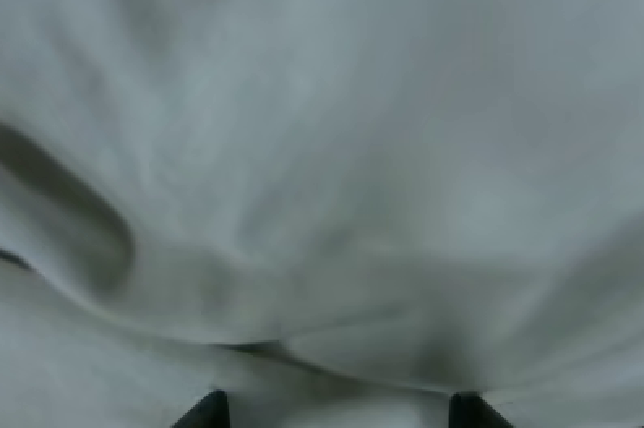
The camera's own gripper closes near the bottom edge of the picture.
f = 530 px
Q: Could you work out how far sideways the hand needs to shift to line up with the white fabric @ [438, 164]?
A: right by 1.2 centimetres
